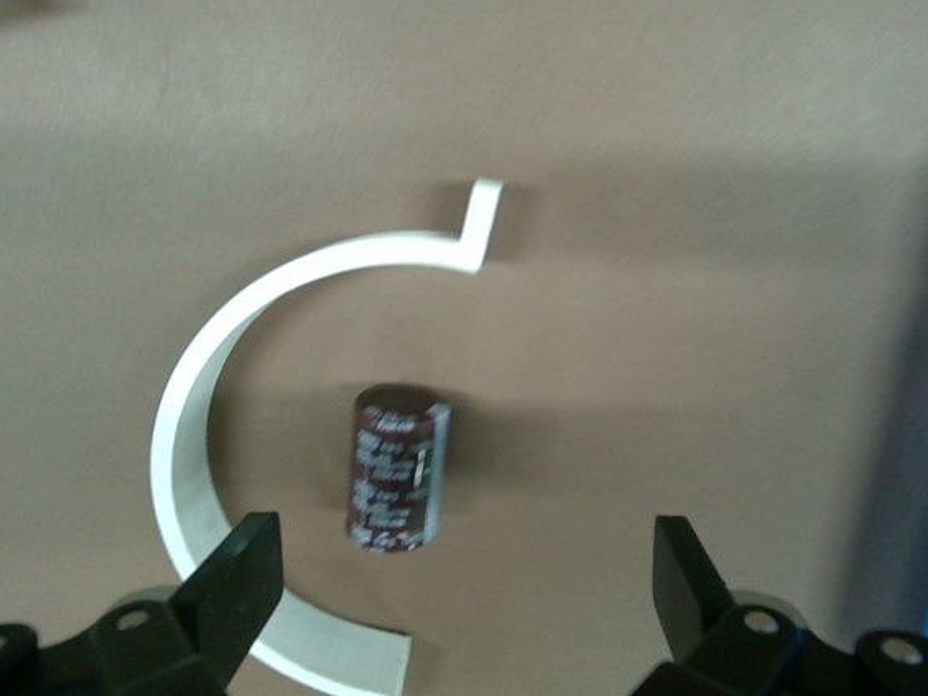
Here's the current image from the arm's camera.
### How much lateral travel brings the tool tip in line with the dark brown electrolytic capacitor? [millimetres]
left by 23

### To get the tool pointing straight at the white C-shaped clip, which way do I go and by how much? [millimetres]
left by 84, up by 36

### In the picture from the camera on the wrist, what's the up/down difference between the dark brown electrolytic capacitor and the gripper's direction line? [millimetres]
up by 12

